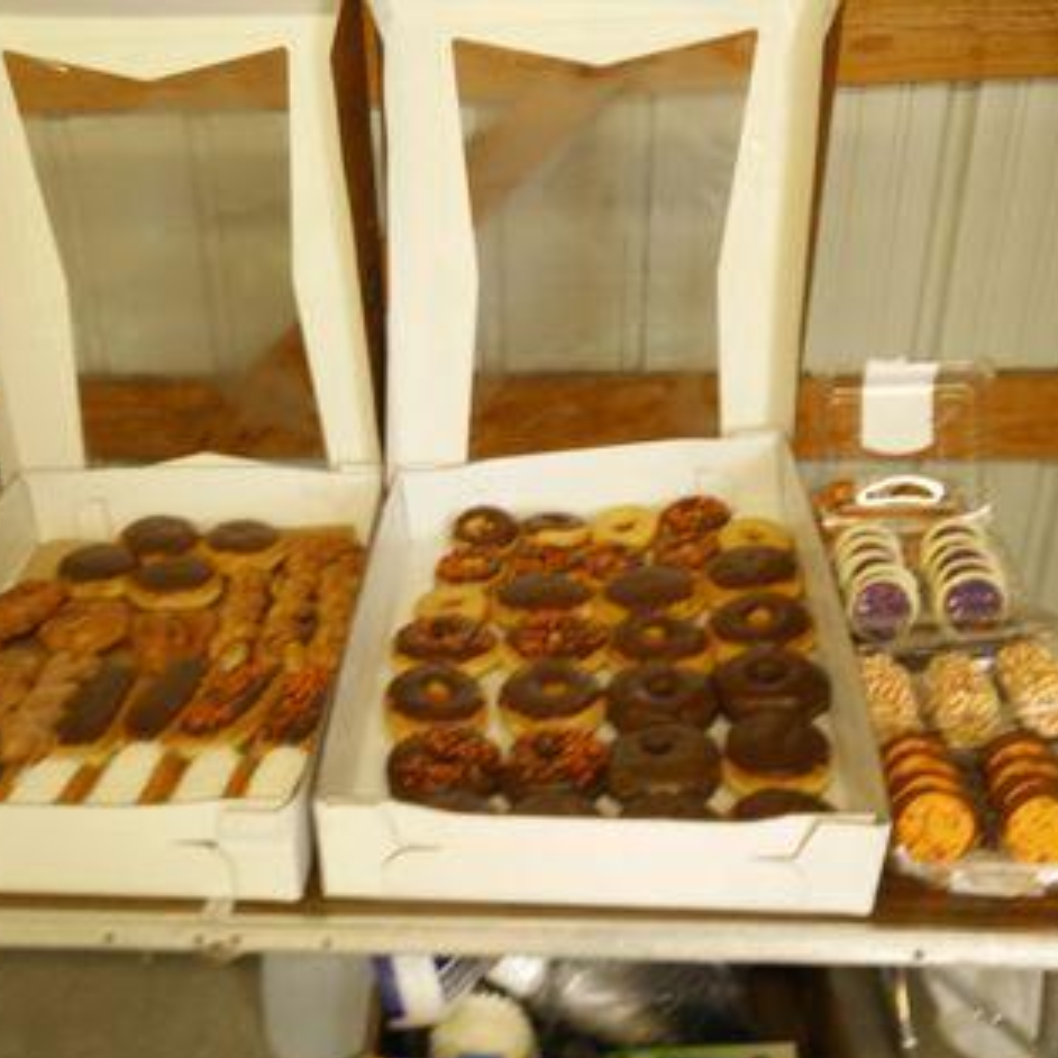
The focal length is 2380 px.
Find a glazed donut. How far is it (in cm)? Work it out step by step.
Position in the image: (769, 682)
Edge pixels: (716, 682), (827, 685)
Size in pixels = √((827 - 716)² + (685 - 682)²) = 111 px
Actual size ≈ 8.6 cm
Depth = focal length × actual size / size in pixels = 2380 × 8.6 / 111 = 184.4 cm
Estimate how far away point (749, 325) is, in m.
2.045
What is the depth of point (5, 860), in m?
1.723
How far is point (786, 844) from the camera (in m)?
1.660
